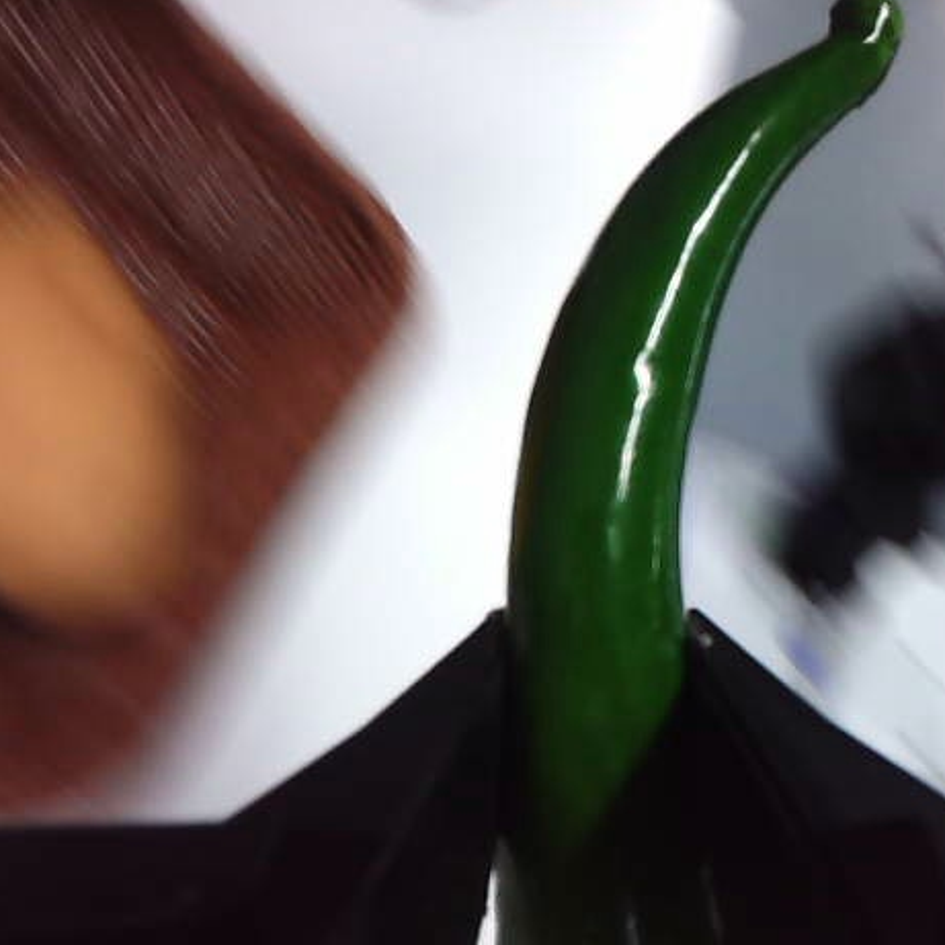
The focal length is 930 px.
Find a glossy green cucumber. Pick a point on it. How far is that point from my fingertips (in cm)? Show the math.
Where the fingertips would meet: at (605, 677), depth ≈ 12.3 cm
Glossy green cucumber: at (593, 611), depth ≈ 10.5 cm
Ahead = object depth - fingertip depth = 10.5 - 12.3 = -1.8 cm
Right of the fingertips ≈ -0.1 cm
Down from the fingertips ≈ -1.2 cm
Total distance = √(ahead² + right² + down²) = √((-1.8)² + (-0.1)² + (-1.2)²) = 2.2 cm
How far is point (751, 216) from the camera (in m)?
0.126
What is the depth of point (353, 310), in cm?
34.5
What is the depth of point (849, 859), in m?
0.070
